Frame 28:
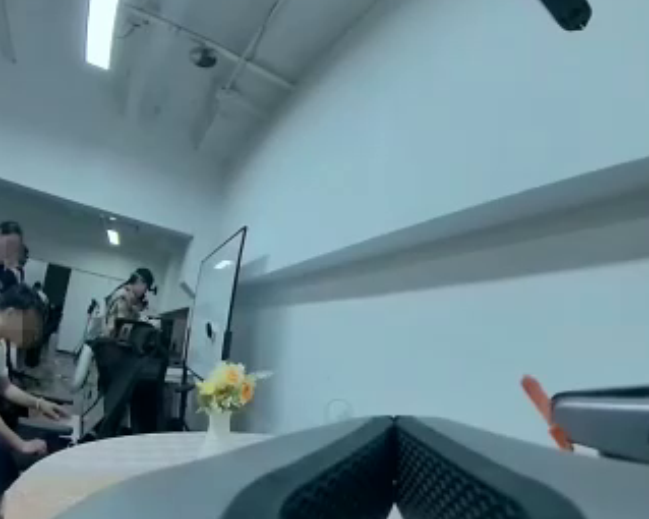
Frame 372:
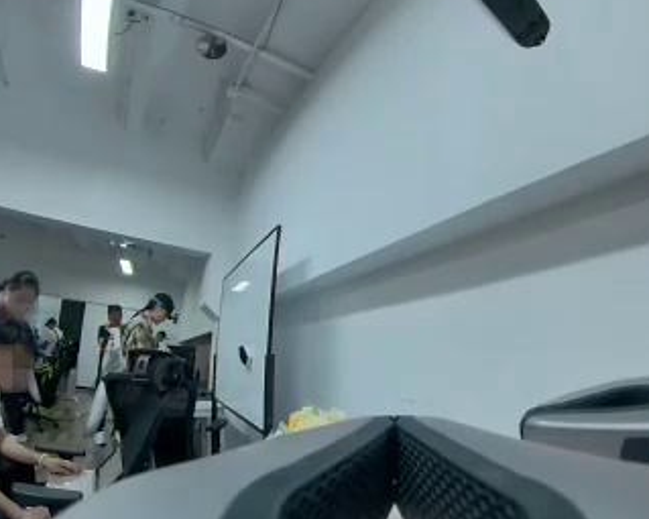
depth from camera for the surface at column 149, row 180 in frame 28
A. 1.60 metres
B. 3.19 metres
B
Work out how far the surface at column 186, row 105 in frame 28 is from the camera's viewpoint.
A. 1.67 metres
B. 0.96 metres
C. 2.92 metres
C
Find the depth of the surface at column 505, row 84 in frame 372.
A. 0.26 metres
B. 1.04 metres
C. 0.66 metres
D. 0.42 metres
C
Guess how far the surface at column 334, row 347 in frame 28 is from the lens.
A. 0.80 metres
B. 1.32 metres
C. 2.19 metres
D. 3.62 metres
B
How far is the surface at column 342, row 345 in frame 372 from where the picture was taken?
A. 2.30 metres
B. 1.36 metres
B
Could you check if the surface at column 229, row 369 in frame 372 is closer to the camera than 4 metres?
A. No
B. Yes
B
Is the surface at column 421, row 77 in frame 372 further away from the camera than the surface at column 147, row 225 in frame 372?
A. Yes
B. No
B
